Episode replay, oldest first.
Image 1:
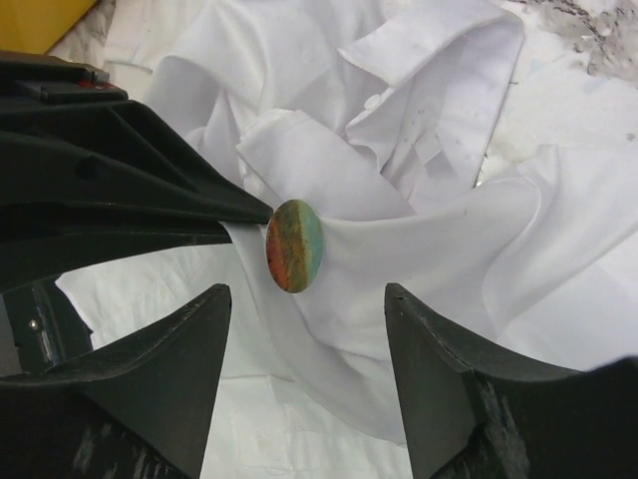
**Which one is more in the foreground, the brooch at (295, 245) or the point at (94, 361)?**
point at (94, 361)

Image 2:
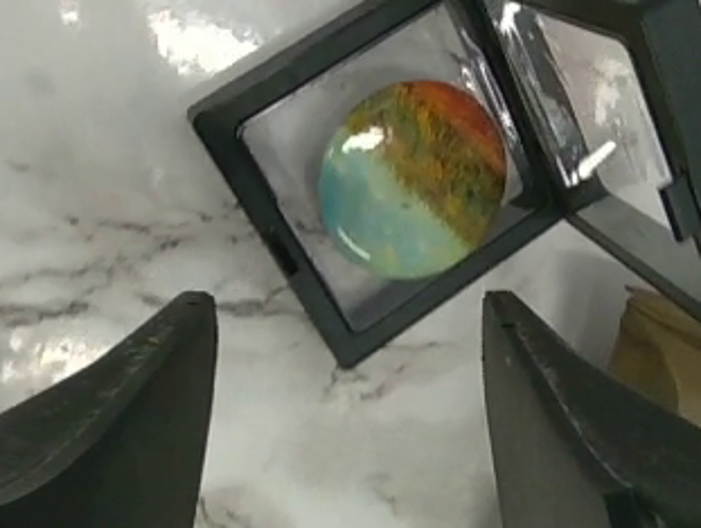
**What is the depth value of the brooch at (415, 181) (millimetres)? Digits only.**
188

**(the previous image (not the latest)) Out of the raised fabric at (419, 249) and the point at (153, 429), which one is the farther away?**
raised fabric at (419, 249)

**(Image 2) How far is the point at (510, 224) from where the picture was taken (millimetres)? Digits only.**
209

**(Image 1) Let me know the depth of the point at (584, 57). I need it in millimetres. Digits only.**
231

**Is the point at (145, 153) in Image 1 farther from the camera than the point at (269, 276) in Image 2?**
Nope.

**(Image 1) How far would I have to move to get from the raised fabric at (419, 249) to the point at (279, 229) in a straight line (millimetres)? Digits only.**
74

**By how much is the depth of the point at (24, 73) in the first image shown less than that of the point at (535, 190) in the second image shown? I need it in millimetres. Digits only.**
72

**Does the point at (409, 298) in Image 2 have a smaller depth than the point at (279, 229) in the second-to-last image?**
Nope.

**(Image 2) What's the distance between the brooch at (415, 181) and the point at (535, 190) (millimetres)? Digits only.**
36

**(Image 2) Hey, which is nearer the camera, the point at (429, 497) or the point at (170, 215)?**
point at (170, 215)

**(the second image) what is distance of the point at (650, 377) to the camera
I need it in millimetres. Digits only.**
211

